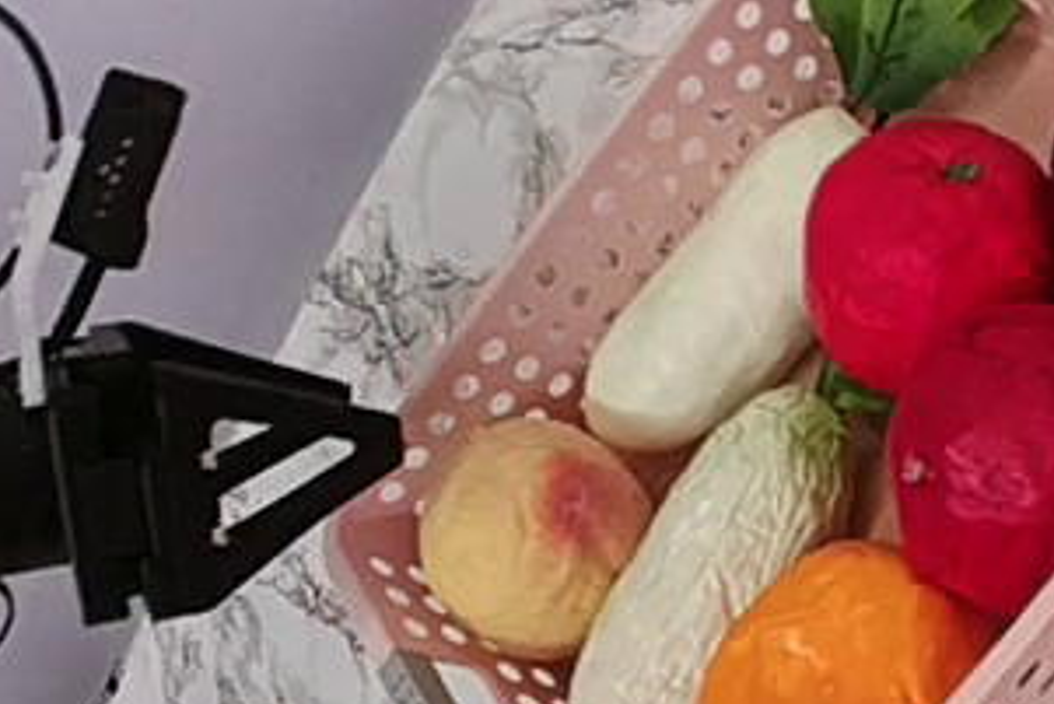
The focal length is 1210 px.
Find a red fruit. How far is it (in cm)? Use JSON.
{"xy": [936, 222], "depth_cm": 29.3}
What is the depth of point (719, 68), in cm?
37.5
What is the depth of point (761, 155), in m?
0.366
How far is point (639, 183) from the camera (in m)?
0.384
